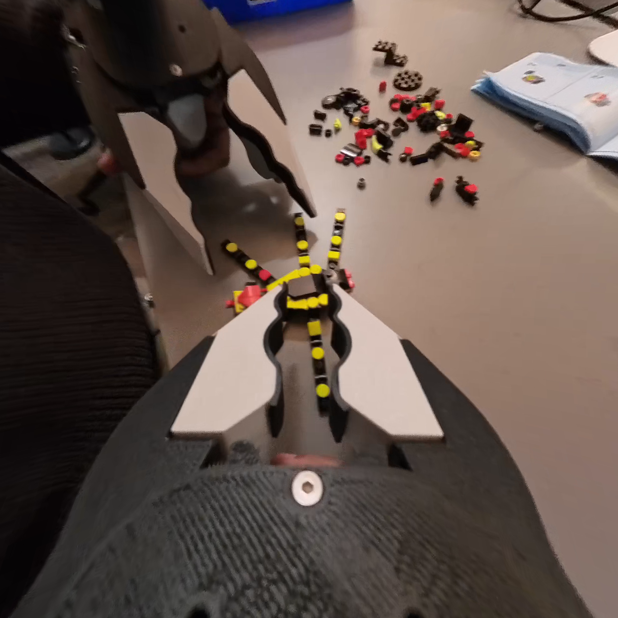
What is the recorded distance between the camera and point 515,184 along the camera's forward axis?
0.746 feet

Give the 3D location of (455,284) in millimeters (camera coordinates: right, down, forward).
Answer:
(110, -18, 195)

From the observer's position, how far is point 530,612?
0.037 meters

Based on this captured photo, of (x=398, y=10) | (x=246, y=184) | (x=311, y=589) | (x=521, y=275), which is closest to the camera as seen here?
(x=311, y=589)

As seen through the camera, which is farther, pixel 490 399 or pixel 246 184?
pixel 246 184

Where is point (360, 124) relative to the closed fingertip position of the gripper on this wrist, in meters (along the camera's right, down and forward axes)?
(0.052, -0.173, 0.110)

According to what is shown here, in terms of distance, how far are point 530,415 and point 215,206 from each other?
28.5cm

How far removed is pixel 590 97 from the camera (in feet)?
0.781

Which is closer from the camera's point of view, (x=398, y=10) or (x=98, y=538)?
(x=98, y=538)

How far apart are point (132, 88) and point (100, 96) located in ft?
0.058

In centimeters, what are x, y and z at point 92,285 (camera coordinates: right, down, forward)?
(-15.4, -1.7, 18.5)

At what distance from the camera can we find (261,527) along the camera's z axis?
0.045 metres

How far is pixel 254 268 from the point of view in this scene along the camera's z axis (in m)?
0.205

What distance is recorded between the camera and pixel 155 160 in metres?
0.158

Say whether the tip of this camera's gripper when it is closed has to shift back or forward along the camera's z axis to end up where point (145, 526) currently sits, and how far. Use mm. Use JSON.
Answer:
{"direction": "back", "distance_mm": 108}

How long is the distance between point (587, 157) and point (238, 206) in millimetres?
319

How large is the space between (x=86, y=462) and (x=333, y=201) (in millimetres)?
251

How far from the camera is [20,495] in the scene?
0.128 meters

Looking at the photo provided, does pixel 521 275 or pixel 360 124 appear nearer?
pixel 521 275

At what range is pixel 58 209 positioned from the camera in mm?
203

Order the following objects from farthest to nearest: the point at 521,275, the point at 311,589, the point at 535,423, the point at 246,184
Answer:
1. the point at 246,184
2. the point at 521,275
3. the point at 535,423
4. the point at 311,589

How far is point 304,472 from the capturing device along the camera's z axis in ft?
0.174

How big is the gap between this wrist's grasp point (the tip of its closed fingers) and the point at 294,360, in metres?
0.058

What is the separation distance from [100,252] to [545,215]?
1.184 ft

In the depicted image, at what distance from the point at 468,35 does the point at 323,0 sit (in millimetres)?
209

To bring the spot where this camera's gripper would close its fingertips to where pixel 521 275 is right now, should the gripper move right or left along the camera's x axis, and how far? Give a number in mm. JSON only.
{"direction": "right", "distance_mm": 159}

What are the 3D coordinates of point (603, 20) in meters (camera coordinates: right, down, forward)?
(0.359, -0.351, 0.315)
